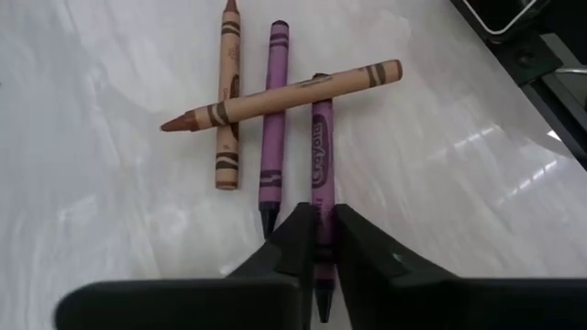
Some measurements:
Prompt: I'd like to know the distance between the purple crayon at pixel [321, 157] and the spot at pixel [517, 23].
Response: 0.099 meters

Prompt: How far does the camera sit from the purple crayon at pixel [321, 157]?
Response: 0.102 meters

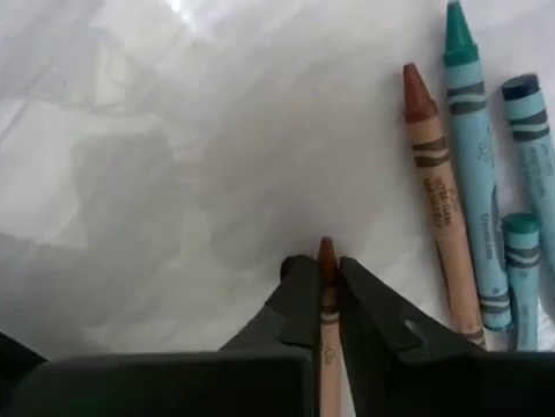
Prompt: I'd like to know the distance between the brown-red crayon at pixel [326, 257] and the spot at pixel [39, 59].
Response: 0.072 meters

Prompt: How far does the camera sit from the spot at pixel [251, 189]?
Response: 0.084 meters

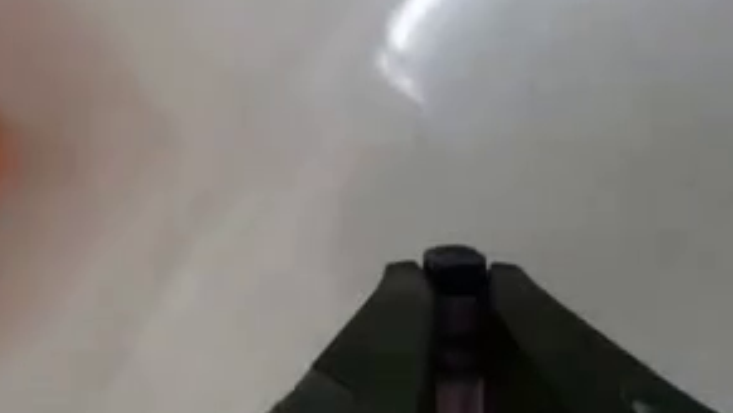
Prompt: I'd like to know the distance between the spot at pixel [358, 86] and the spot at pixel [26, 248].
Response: 0.087 meters

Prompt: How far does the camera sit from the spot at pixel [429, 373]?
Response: 0.076 meters

